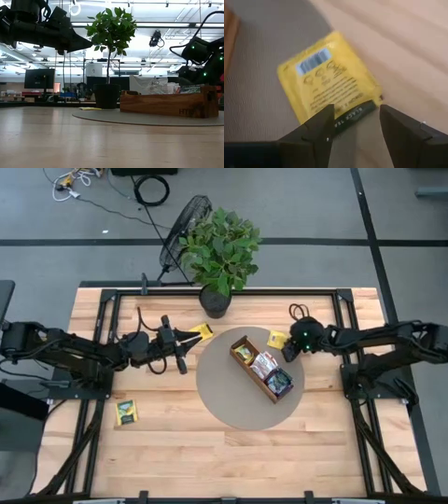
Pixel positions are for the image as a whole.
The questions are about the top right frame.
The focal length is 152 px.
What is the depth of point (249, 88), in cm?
13.6
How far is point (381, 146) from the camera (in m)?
0.109
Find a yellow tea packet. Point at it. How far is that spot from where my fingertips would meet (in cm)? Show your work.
Where the fingertips would meet: pixel (359, 110), depth ≈ 10.9 cm
Yellow tea packet: pixel (329, 84), depth ≈ 12.0 cm
Forward = object depth − fingertip depth = 12.0 − 10.9 = 1.1 cm
Right of the fingertips ≈ -2.2 cm
Down from the fingertips ≈ -1.9 cm
Total distance = √(forward² + right² + down²) = √(1.1² + (-2.2)² + (-1.9)²) = 3.1 cm
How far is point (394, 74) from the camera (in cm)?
12.5
